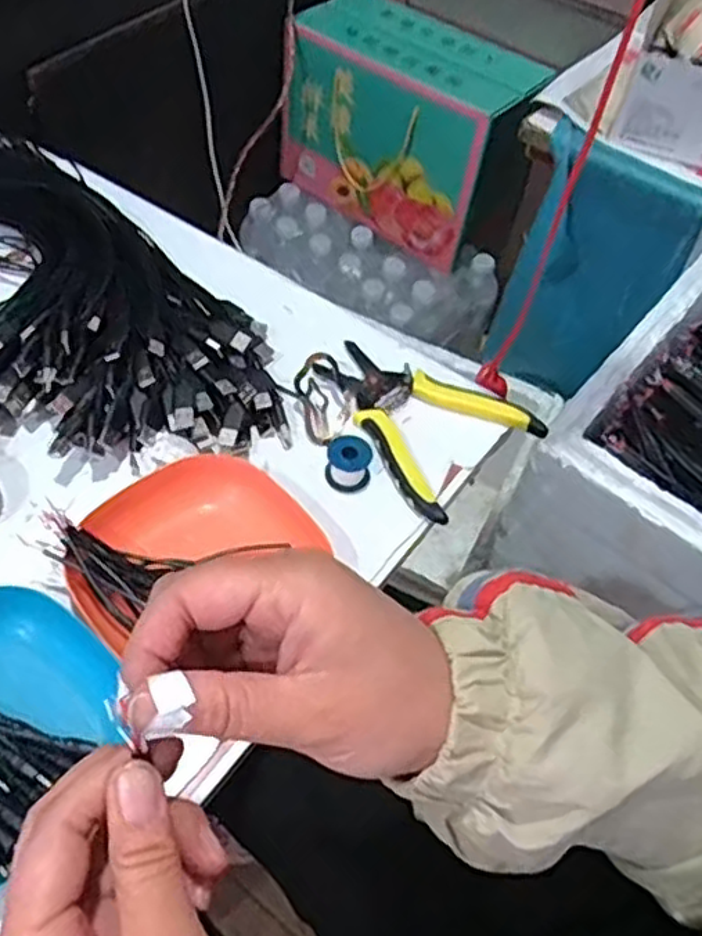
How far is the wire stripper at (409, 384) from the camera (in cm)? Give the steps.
Edge pixels: (308, 358), (448, 521)
Actual size ≈ 15.4 cm
Size in the image = √((448 − 308)² + (521 − 358)²) = 215 px
Focal length ≈ 810 px
Distance = focal length × actual size / size in the image = 810 × 15.4 / 215 = 58.0 cm
